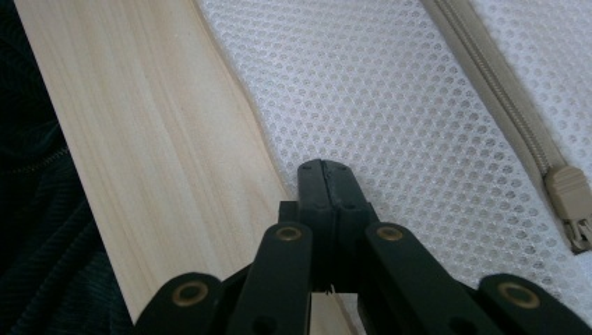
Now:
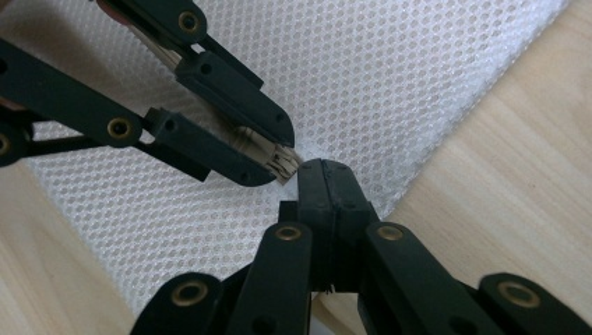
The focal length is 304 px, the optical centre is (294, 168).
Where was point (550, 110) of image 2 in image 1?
out of view
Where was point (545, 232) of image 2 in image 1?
out of view
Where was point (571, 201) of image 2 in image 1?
out of view
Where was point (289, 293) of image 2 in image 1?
on the gripper
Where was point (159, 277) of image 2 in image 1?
hidden
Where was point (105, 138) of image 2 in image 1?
on the gripper
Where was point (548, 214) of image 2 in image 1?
out of view
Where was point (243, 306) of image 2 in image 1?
on the gripper
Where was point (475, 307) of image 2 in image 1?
on the gripper
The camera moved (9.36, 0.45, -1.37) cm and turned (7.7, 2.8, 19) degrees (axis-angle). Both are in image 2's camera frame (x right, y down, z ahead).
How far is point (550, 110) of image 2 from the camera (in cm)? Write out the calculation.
In image 1: out of view, so can't triangulate
Estimated depth ≈ 10.8 cm
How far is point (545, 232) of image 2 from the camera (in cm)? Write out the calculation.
In image 1: out of view, so can't triangulate
Estimated depth ≈ 10.2 cm
